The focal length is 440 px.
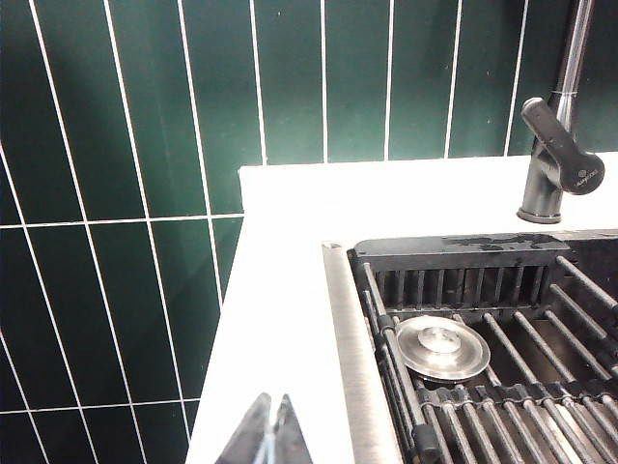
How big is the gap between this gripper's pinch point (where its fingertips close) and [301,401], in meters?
0.177

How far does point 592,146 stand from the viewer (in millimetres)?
572

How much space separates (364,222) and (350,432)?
0.310m

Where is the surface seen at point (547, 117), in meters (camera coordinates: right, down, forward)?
(0.213, -0.107, 0.408)

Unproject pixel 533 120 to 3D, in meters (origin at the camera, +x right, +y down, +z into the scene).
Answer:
(0.201, -0.105, 0.410)

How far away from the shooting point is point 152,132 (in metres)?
0.526

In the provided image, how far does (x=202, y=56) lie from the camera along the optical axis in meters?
0.499

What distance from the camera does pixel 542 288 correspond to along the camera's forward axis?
0.450 metres

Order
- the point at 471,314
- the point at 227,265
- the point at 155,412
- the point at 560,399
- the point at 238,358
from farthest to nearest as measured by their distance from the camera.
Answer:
the point at 155,412 > the point at 227,265 > the point at 471,314 > the point at 560,399 > the point at 238,358

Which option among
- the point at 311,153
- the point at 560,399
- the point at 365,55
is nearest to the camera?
the point at 560,399

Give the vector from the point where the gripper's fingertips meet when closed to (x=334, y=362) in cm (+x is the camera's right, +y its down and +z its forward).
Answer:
(2.1, 4.8, 19.5)

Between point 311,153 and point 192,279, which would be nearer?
point 311,153

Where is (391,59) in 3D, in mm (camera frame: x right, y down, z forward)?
(87, -203, 513)

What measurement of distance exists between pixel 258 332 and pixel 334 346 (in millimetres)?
59

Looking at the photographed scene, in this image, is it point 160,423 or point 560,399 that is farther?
point 160,423

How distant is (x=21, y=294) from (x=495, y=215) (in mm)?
629

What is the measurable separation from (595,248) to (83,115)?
1.925 feet

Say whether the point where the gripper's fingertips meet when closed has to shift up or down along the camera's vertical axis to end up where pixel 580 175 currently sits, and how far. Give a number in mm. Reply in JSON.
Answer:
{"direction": "up", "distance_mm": 94}

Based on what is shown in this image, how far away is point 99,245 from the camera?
57.6 cm

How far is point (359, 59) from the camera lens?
1.677ft

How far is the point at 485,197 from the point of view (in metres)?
0.576

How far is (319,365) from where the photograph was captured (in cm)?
28.8

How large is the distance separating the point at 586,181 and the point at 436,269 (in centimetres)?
16.7

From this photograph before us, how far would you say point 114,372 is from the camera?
0.655m

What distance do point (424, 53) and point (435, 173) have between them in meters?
0.144

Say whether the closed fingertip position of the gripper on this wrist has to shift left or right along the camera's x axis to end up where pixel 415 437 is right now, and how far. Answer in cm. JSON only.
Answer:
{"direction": "right", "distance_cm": 6.4}

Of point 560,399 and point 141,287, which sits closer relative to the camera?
point 560,399
